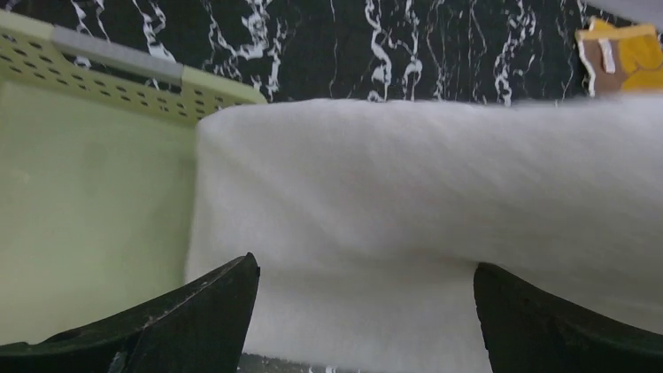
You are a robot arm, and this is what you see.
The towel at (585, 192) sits 8 centimetres from the gripper's fingertips.
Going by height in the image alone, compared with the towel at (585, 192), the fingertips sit lower.
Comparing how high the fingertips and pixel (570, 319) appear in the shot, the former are higher.
